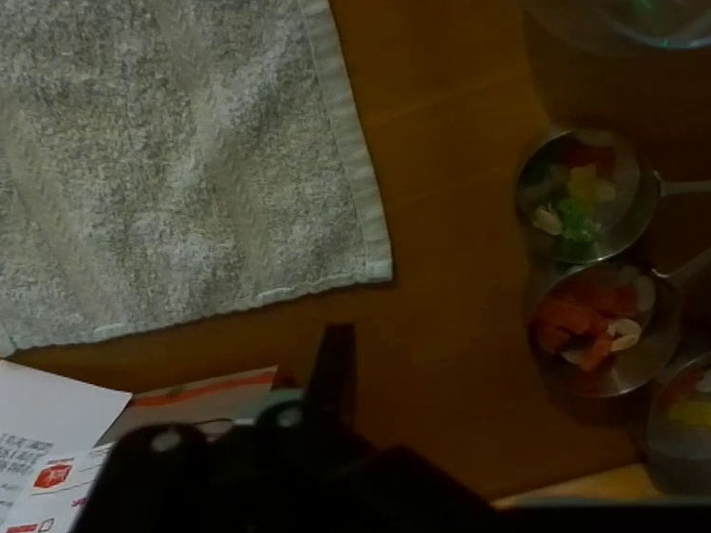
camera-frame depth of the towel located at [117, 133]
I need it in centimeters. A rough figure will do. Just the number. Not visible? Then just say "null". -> 33
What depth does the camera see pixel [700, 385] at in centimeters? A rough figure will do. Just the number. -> 32
